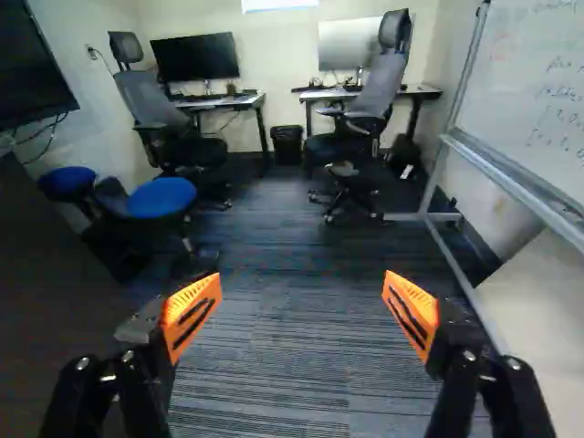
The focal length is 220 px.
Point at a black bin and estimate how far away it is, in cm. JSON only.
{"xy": [287, 146], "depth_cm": 247.8}
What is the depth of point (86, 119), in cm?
162.9
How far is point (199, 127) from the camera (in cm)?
194.1
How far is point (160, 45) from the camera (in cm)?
196.3
